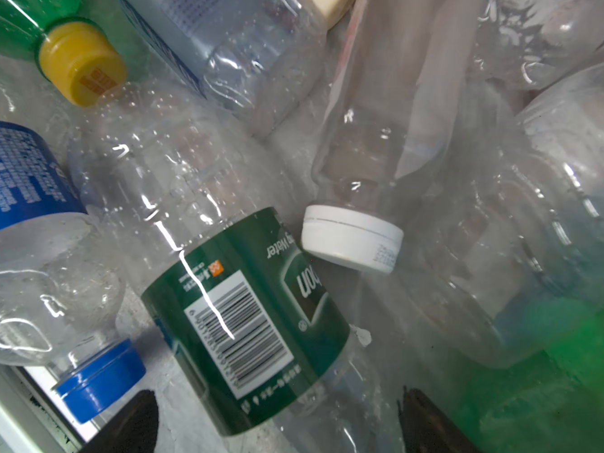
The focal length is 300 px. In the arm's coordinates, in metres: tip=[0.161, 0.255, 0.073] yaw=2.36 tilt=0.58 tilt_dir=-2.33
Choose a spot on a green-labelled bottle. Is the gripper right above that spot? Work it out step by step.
Green-labelled bottle: pixel (245, 316)
Where the gripper would land: (276, 405)
Gap right in the image ~ -0.010 m
Gap up in the image ~ 0.025 m
Image right, in the arm's axes = (cos(yaw), sin(yaw)) = (cos(2.36), sin(2.36)) = (-0.710, 0.704)
Image up, in the arm's axes = (-sin(yaw), cos(yaw)) = (-0.704, -0.710)
Move = gap right * image right + gap up * image up = -0.010 * (-0.710, 0.704) + 0.025 * (-0.704, -0.710) = (-0.011, -0.025) m
Target = tip + move = (0.161, 0.255) + (-0.011, -0.025) = (0.150, 0.230) m
Length of the move = sqrt((-0.011)**2 + (-0.025)**2) = 0.027 m
Lined up (within 0.02 m)? 0.027 >= 0.02, so no
